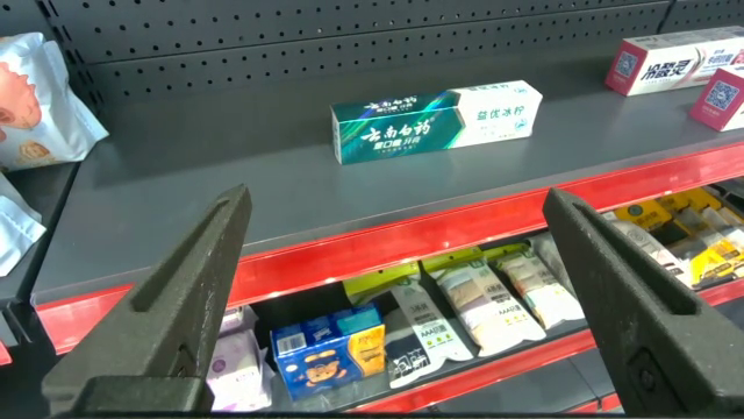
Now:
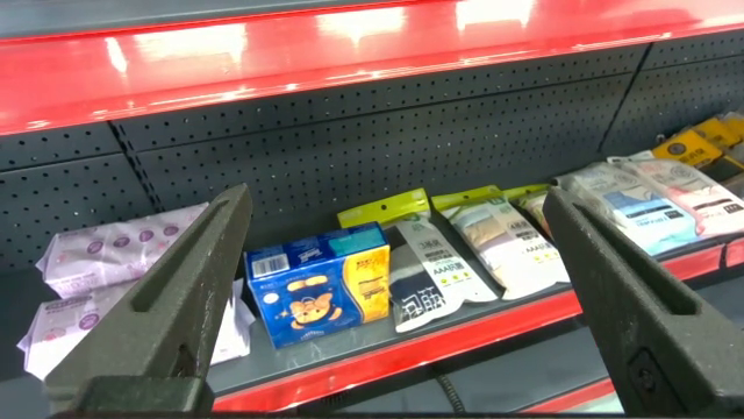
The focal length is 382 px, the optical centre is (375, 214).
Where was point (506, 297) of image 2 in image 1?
[481, 354]
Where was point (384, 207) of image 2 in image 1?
[381, 271]
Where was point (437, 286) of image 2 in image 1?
[424, 348]
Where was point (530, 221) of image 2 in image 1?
[504, 283]
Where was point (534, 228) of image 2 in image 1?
[507, 290]
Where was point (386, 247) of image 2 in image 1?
[382, 326]
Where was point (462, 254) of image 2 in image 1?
[445, 314]
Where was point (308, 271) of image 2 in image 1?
[321, 348]
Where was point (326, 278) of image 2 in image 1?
[334, 351]
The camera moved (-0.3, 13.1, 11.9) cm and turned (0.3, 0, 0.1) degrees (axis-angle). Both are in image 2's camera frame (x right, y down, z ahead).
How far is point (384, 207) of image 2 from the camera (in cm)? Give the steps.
Same point in image 1: (381, 271)
Lens distortion: small
With the camera's turn undone = (381, 271) rotated by (-0.3, 0, -0.1) degrees = (381, 273)
Parallax in y = 273 − 207 = 66 px
Pixels from centre = 273 − 214 = 59 px
Depth = (focal length × move down − pixels from centre × move ahead) ÷ parallax = (382 × 13.1 − 59 × 11.9) ÷ 66 = (5004.2 − 702.1) ÷ 66 = 4302.1 ÷ 66 = 65.2 cm
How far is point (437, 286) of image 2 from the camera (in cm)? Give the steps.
Same point in image 1: (424, 348)
Lens distortion: small
With the camera's turn undone = (424, 348) rotated by (-0.3, 0, -0.1) degrees = (424, 350)
Parallax in y = 350 − 286 = 64 px
Pixels from centre = 350 − 214 = 136 px
Depth = (focal length × move down − pixels from centre × move ahead) ÷ parallax = (382 × 13.1 − 136 × 11.9) ÷ 64 = (5004.2 − 1618.4) ÷ 64 = 3385.8 ÷ 64 = 52.9 cm
